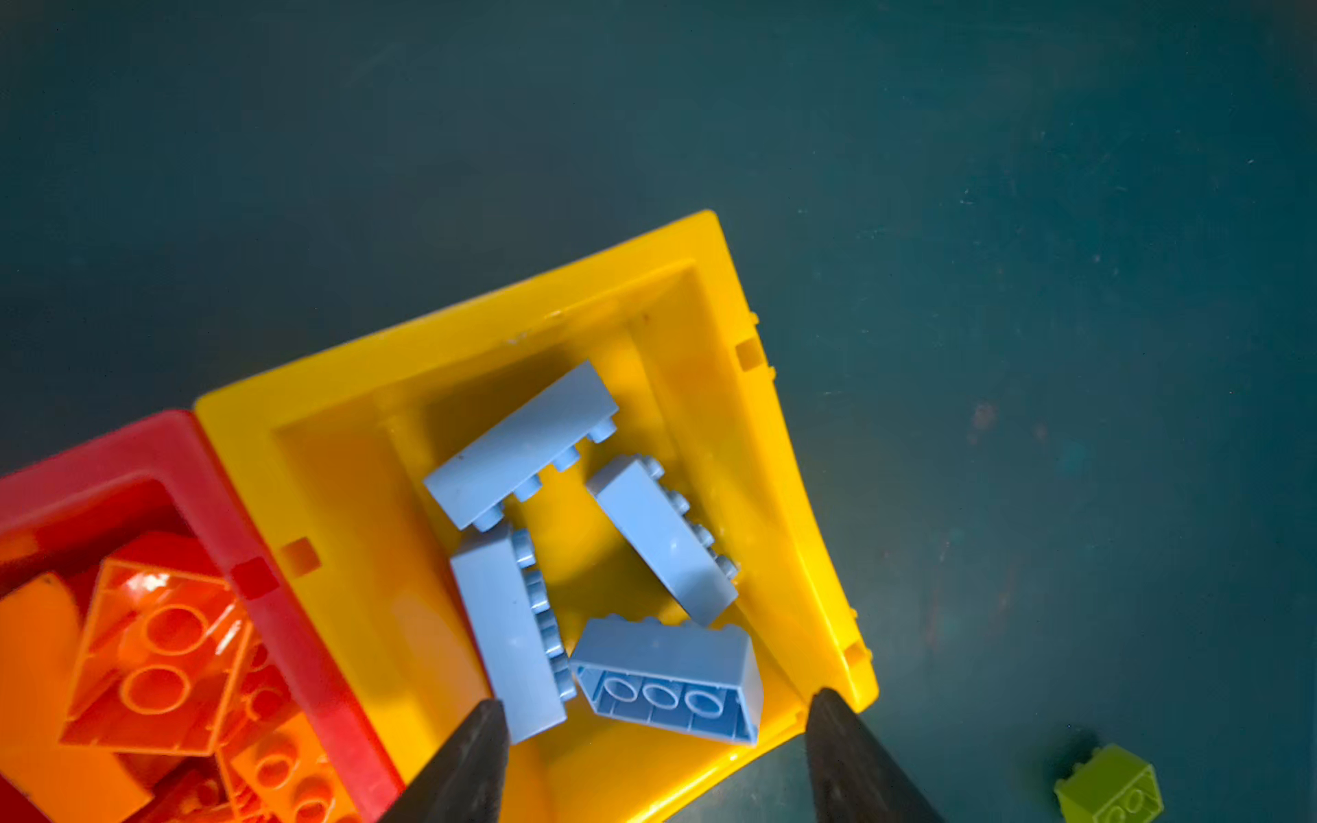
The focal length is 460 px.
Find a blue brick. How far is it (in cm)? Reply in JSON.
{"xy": [496, 470], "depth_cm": 14.6}
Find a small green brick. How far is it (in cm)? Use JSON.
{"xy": [1108, 793], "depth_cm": 26.1}
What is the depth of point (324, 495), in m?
0.108
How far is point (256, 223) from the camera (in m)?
0.155
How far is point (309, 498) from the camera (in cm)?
10.1
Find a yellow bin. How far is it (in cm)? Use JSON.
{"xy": [688, 392], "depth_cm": 15.6}
